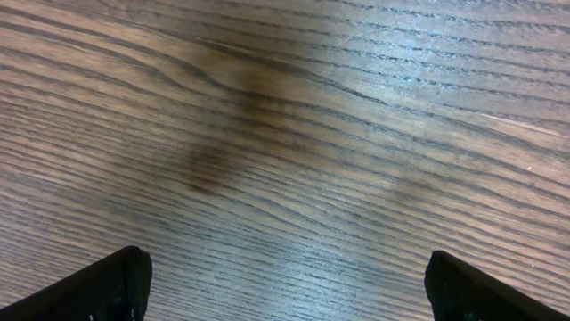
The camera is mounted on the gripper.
I'd like to know the distance between pixel (442, 234) and pixel (170, 44).
1) 14 mm
2) 133 mm
3) 29 mm
4) 62 mm
Answer: 2
How far would I have to move to get from pixel (450, 226) to pixel (305, 57) in a straight line?
1) 47 mm
2) 91 mm
Answer: 2
What's the as-the-crow-flies distance from pixel (255, 111) to pixel (62, 132)?
1) 82 mm
2) 38 mm
Answer: 1
